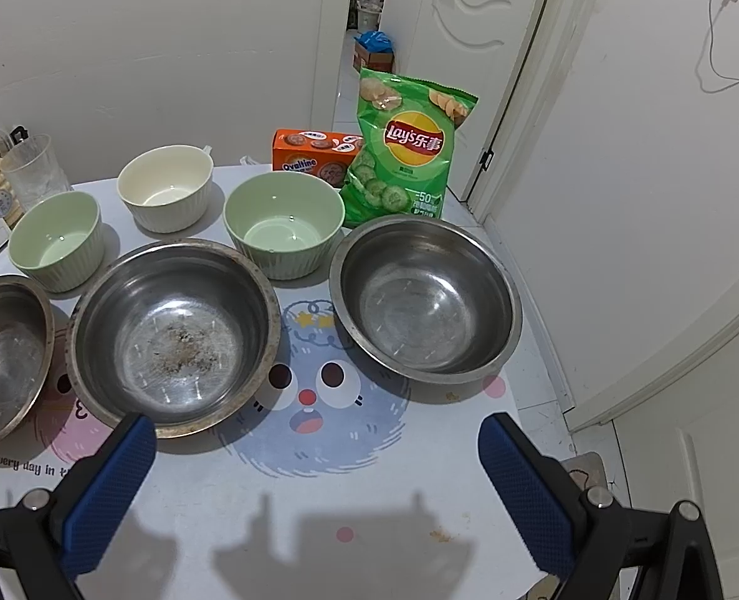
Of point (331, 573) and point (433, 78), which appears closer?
point (331, 573)

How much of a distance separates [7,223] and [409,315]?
0.52 metres

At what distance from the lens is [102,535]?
0.06 m

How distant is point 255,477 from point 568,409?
3.831 feet

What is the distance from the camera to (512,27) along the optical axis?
1.01 meters

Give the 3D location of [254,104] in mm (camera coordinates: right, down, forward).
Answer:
(-302, -545, 930)

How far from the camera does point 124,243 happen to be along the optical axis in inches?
14.33

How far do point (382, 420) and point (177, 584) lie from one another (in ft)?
0.71

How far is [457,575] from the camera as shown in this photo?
0.25 m

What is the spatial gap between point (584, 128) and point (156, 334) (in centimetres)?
121.7

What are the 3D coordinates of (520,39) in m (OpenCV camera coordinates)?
(0.543, -0.864, 1.000)

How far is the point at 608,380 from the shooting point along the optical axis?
3.173ft

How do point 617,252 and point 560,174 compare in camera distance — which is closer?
point 617,252

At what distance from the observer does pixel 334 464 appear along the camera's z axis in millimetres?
284

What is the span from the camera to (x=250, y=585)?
8.45 inches

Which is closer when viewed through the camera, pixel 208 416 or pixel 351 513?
pixel 208 416

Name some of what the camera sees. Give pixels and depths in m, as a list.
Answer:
- table [331,514]: 0.261 m
- orange Ovaltine box [309,152]: 0.424 m
- cream bowl [166,187]: 0.415 m
- green ribbed bowl [57,246]: 0.340 m
- green chips bag [406,146]: 0.385 m

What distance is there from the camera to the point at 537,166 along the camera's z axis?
3.947 feet
